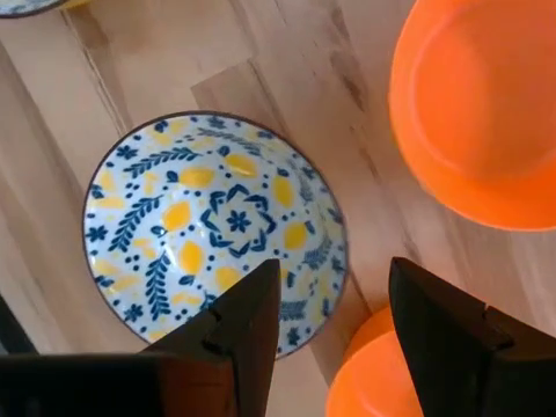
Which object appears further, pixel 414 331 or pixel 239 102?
pixel 239 102

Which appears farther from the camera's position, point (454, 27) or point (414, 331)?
point (454, 27)

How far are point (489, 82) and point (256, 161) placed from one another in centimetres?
12.2

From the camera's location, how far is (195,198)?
21.0 centimetres

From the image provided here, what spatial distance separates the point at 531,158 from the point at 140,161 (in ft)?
0.631

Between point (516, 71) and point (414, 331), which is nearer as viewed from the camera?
point (414, 331)

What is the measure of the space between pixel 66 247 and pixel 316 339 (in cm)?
17.1

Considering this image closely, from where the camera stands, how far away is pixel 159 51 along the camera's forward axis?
8.18 inches

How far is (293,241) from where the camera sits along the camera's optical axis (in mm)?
204

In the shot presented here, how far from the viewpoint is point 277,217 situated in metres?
0.207

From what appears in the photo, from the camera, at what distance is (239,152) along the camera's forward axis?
18.9cm

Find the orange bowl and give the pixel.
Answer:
[528, 110]

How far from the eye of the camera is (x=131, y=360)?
3.6 centimetres

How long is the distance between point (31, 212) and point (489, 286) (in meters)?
0.283

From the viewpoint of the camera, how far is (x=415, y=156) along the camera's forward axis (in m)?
0.166

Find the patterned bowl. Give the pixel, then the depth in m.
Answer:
[217,226], 0.216 m

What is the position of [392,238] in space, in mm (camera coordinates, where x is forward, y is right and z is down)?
(211, 65, 17)

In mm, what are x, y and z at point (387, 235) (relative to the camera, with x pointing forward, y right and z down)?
(211, 63, 16)

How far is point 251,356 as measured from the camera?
7.1cm
